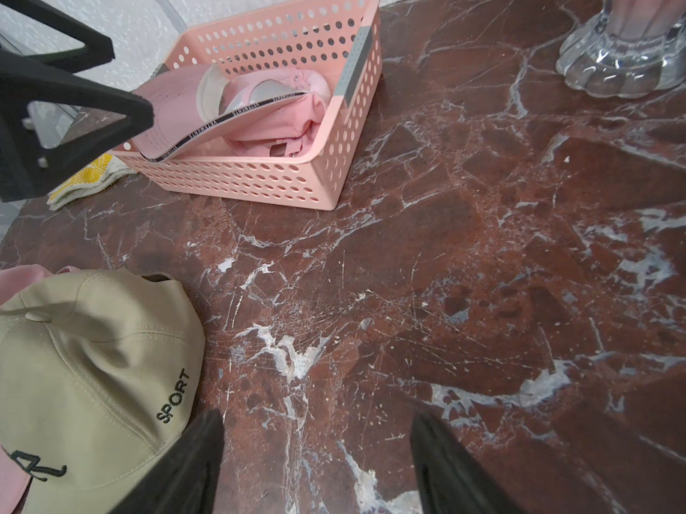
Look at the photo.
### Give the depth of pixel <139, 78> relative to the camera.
573 mm.

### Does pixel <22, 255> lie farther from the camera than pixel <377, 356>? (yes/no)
Yes.

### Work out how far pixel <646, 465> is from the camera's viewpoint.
174 mm.

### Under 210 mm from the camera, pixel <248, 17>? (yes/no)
No.

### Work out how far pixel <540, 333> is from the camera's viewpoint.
211 mm.

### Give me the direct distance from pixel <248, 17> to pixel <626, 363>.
475 mm.

